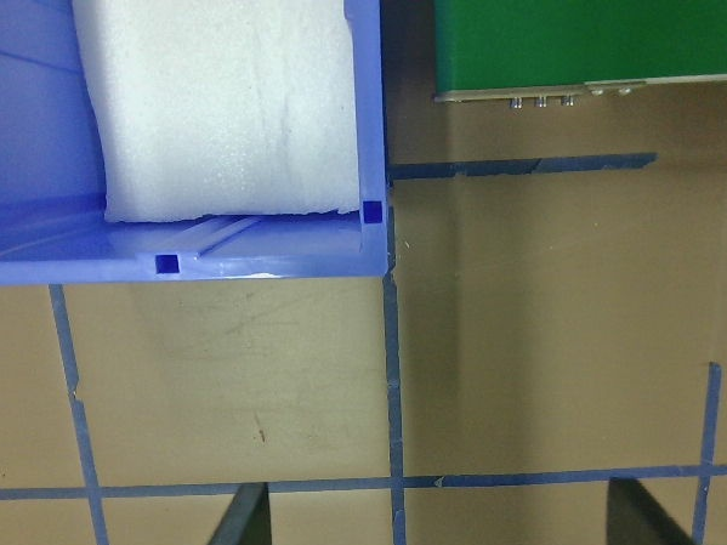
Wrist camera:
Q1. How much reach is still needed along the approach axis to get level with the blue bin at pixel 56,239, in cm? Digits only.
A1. 15.7

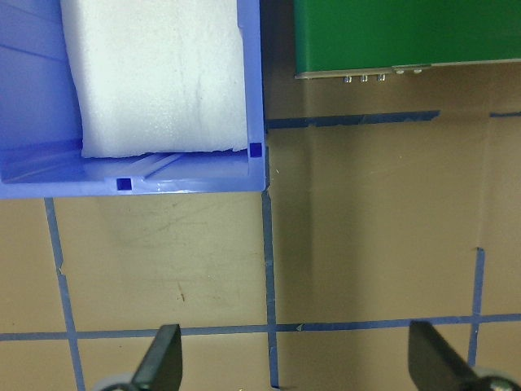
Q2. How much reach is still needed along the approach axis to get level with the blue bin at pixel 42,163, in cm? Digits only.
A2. 16.5

